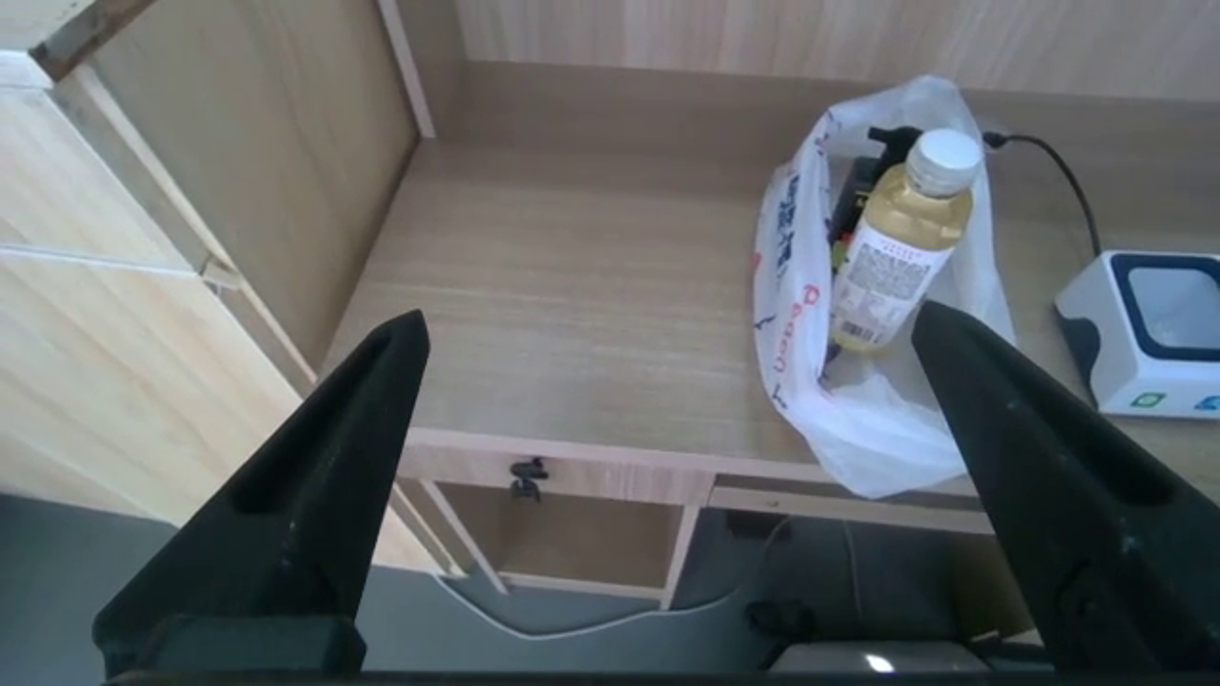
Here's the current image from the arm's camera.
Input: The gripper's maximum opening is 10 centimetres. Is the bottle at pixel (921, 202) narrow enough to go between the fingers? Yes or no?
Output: Yes
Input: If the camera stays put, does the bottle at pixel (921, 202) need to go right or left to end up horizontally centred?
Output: Left
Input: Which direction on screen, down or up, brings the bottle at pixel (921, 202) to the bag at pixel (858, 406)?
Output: Down
